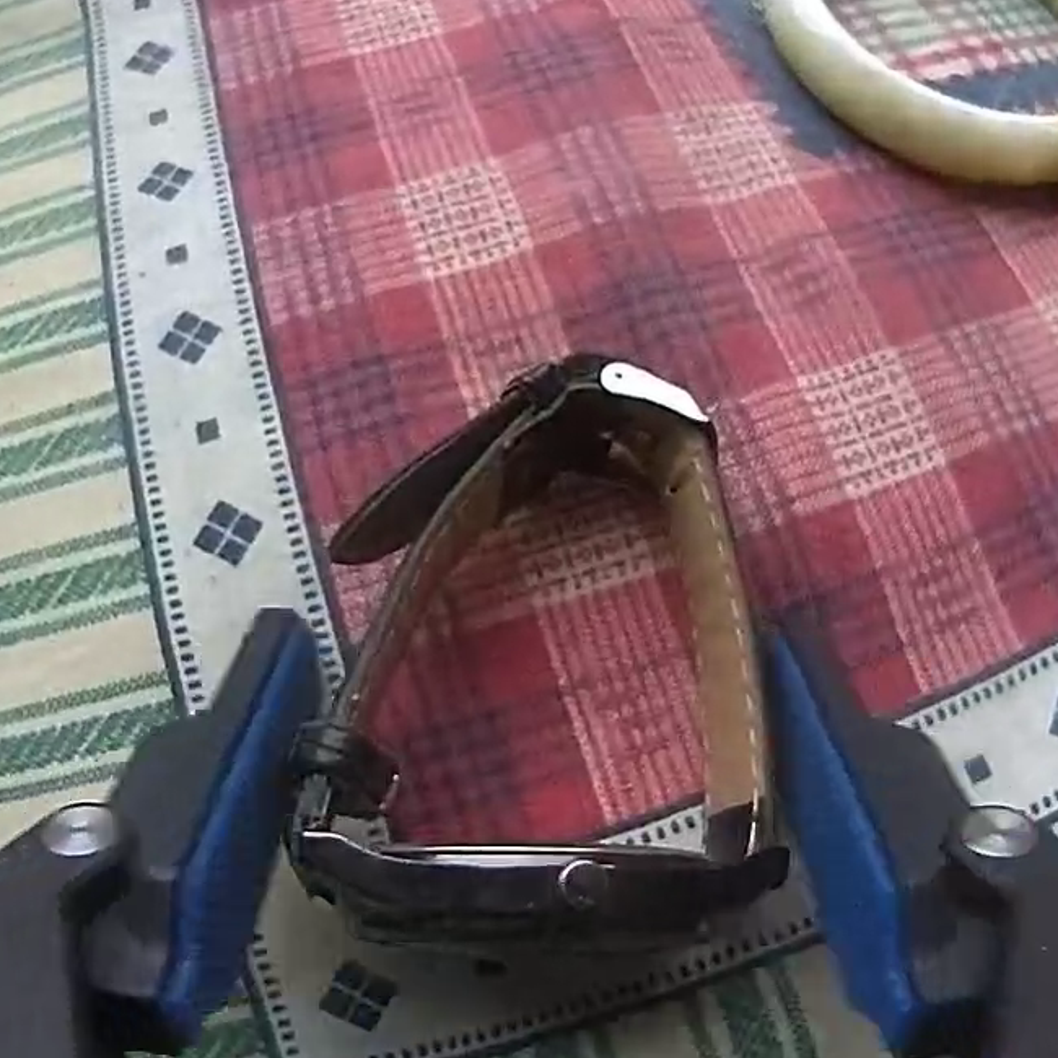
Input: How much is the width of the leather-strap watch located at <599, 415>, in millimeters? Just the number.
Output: 46
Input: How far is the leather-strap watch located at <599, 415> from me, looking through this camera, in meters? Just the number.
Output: 0.125
